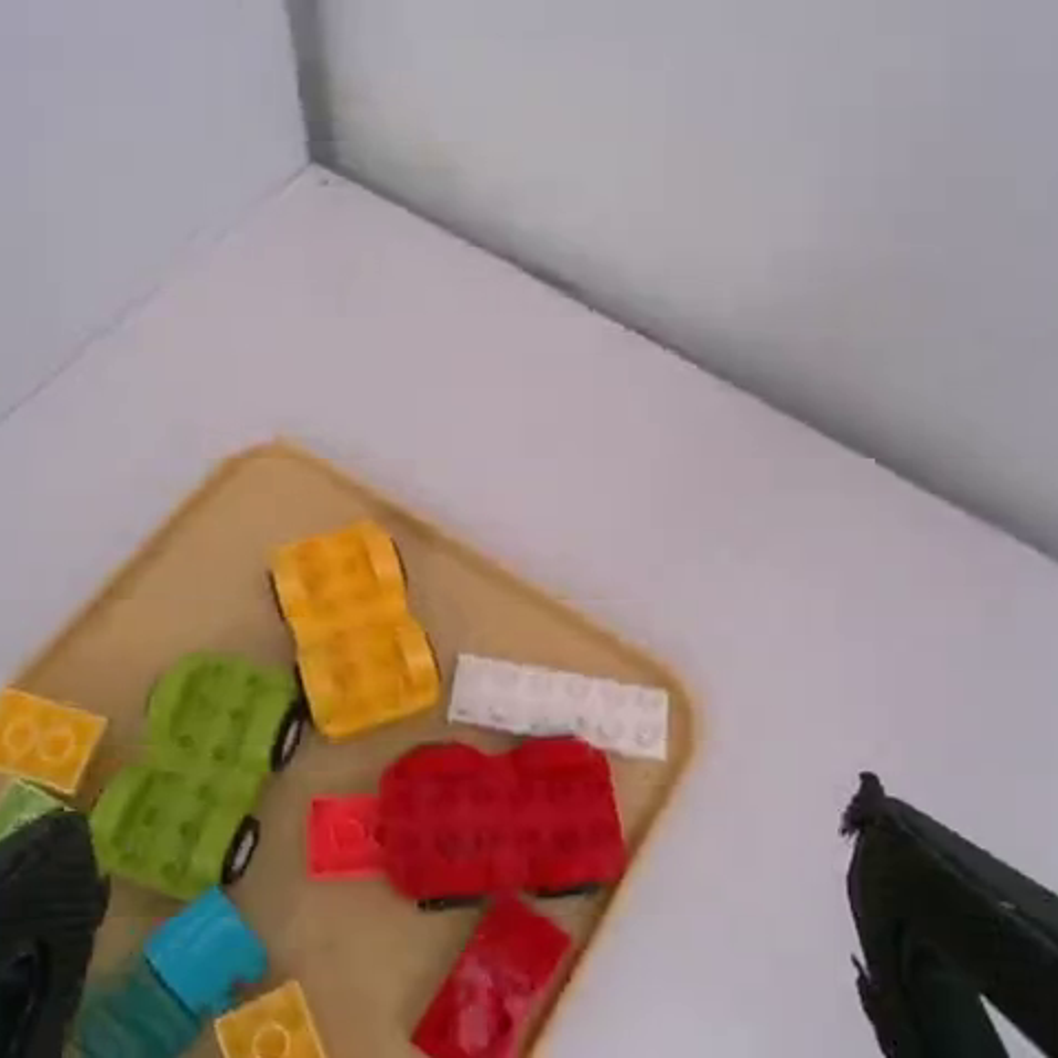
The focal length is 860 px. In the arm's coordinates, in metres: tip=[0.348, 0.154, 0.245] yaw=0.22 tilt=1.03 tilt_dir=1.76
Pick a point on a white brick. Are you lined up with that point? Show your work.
White brick: pixel (560, 706)
Spot straight below the gripper: (446, 1013)
Gap right in the image ~ 0.049 m
Gap up in the image ~ 0.120 m
Image right, in the arm's axes = (cos(yaw), sin(yaw)) = (cos(0.22), sin(0.22)) = (0.976, 0.218)
Image up, in the arm's axes = (-sin(yaw), cos(yaw)) = (-0.218, 0.976)
Move = gap right * image right + gap up * image up = 0.049 * (0.976, 0.218) + 0.120 * (-0.218, 0.976) = (0.022, 0.128) m
New position = tip + move = (0.348, 0.154) + (0.022, 0.128) = (0.370, 0.282) m
Length of the move = sqrt(0.022**2 + 0.128**2) = 0.130 m
Lined up (within 0.02 m)? 0.130 >= 0.02, so no
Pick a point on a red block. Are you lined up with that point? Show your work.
Red block: pixel (492, 977)
Spot straight below the gripper: (446, 1013)
Gap right in the image ~ 0.017 m
Gap up in the image ~ 0.012 m
Image right, in the arm's axes = (cos(yaw), sin(yaw)) = (cos(0.22), sin(0.22)) = (0.976, 0.218)
Image up, in the arm's axes = (-sin(yaw), cos(yaw)) = (-0.218, 0.976)
Move = gap right * image right + gap up * image up = 0.017 * (0.976, 0.218) + 0.012 * (-0.218, 0.976) = (0.014, 0.015) m
New position = tip + move = (0.348, 0.154) + (0.014, 0.015) = (0.362, 0.169) m
Length of the move = sqrt(0.014**2 + 0.015**2) = 0.021 m
Lined up (within 0.02 m)? 0.021 >= 0.02, so no
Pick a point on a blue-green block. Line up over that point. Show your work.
Blue-green block: pixel (206, 951)
Spot straight below the gripper: (446, 1013)
Gap right in the image ~ -0.088 m
Gap up in the image ~ 0.019 m
Image right, in the arm's axes = (cos(yaw), sin(yaw)) = (cos(0.22), sin(0.22)) = (0.976, 0.218)
Image up, in the arm's axes = (-sin(yaw), cos(yaw)) = (-0.218, 0.976)
Move = gap right * image right + gap up * image up = -0.088 * (0.976, 0.218) + 0.019 * (-0.218, 0.976) = (-0.090, -0.001) m
New position = tip + move = (0.348, 0.154) + (-0.090, -0.001) = (0.258, 0.153) m
Length of the move = sqrt((-0.090)**2 + (-0.001)**2) = 0.090 m
Already lined up (within 0.02 m)? 0.090 >= 0.02, so no
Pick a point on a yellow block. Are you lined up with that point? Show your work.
Yellow block: pixel (34, 737)
Spot straight below the gripper: (446, 1013)
Gap right in the image ~ -0.171 m
Gap up in the image ~ 0.099 m
Image right, in the arm's axes = (cos(yaw), sin(yaw)) = (cos(0.22), sin(0.22)) = (0.976, 0.218)
Image up, in the arm's axes = (-sin(yaw), cos(yaw)) = (-0.218, 0.976)
Move = gap right * image right + gap up * image up = -0.171 * (0.976, 0.218) + 0.099 * (-0.218, 0.976) = (-0.188, 0.059) m
New position = tip + move = (0.348, 0.154) + (-0.188, 0.059) = (0.160, 0.213) m
Length of the move = sqrt((-0.188)**2 + 0.059**2) = 0.197 m
Lined up (within 0.02 m)? 0.197 >= 0.02, so no
